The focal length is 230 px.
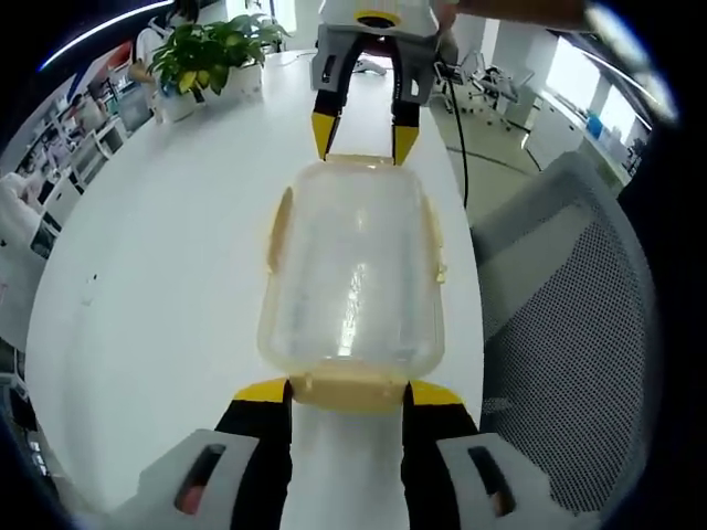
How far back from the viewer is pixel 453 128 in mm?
1925

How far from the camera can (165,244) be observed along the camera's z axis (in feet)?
0.829

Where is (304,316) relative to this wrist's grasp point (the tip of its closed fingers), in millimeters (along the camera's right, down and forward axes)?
(-32, -18, 50)

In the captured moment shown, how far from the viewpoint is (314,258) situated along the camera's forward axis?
0.195m

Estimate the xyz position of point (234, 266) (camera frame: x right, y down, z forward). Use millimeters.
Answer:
(-127, -8, 236)

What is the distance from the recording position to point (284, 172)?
0.309 meters

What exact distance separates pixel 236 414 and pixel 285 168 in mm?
326

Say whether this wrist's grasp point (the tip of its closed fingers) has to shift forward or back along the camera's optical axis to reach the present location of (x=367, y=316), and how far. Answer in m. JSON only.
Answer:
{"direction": "forward", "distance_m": 0.049}

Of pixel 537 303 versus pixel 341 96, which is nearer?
pixel 341 96

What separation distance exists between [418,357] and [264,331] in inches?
5.16

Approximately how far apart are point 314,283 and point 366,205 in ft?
0.288

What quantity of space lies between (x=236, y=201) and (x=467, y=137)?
249.5 cm

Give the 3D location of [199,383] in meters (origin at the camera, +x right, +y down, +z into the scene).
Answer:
(-0.148, 0.108, 0.176)

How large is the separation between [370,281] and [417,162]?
24.3 centimetres

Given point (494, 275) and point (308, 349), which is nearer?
point (308, 349)

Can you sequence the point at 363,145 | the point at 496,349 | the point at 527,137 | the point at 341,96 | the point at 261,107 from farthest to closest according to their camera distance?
the point at 527,137 > the point at 261,107 > the point at 363,145 > the point at 496,349 > the point at 341,96

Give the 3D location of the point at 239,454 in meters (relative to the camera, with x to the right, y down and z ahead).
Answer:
(-0.032, 0.052, 0.047)

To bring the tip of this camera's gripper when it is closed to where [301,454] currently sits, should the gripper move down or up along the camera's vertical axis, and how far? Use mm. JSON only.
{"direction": "down", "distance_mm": 103}

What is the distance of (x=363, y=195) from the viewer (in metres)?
0.215

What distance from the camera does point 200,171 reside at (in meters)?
0.325

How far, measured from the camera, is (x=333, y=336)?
0.547ft

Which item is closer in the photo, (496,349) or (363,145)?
(496,349)

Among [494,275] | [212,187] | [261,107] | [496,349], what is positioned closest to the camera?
[496,349]

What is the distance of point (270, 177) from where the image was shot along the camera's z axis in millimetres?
305

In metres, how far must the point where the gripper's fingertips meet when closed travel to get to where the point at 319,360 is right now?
0.041

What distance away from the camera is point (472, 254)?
249mm

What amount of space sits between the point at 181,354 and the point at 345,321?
18.0 centimetres
